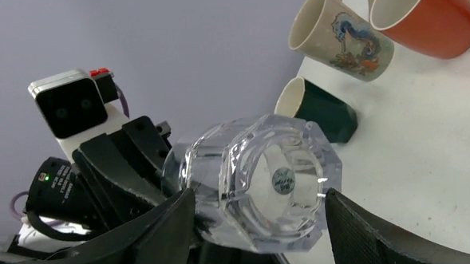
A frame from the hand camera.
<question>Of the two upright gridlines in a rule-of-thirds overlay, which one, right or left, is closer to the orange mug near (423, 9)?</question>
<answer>right</answer>
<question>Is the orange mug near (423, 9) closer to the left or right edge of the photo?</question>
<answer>right</answer>
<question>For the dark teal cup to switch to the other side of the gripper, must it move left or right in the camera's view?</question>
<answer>left</answer>
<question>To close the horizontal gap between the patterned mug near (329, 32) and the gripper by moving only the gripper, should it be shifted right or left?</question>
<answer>right</answer>
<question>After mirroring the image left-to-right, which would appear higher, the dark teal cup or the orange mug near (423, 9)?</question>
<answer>the orange mug</answer>
